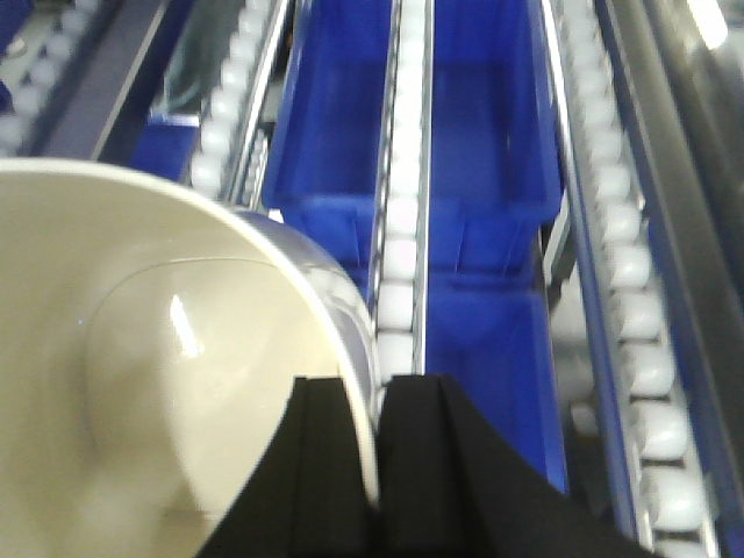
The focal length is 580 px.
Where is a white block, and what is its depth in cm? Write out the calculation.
Pixel: (672, 491)
Edge pixels: (645, 499), (703, 499)
Span in pixels = 703 - 645 = 58 px
Real span ≈ 2.8 cm
Distance from the camera = focal length * real span / span in pixels = 580 * 2.8 / 58 = 28.0 cm
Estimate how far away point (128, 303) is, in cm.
16.9
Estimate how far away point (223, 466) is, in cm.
17.1
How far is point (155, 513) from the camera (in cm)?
16.5
